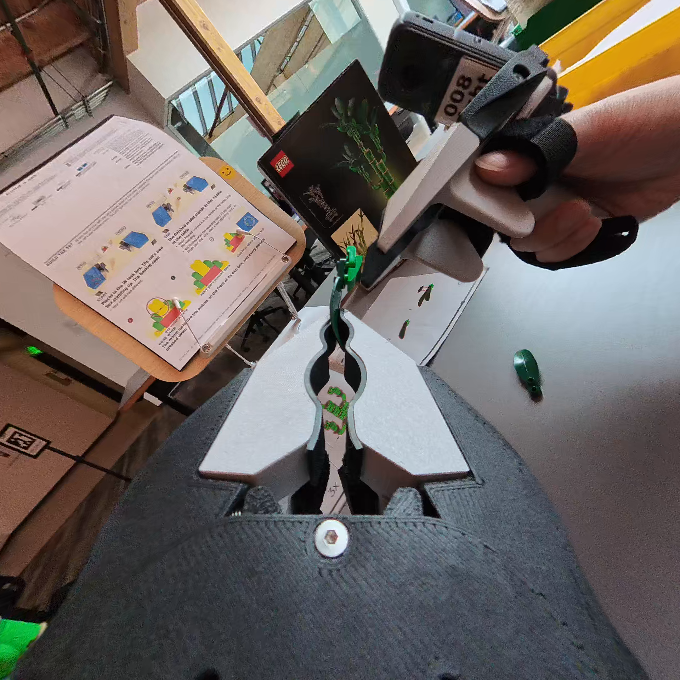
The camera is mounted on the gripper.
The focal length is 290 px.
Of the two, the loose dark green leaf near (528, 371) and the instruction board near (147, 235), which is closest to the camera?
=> loose dark green leaf
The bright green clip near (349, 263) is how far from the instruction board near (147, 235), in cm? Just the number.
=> 44.0
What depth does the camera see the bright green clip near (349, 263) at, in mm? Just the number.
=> 136
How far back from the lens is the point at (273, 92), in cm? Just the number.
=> 413.7
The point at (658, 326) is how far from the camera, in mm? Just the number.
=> 193
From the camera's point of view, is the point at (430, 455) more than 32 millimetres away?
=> Yes.
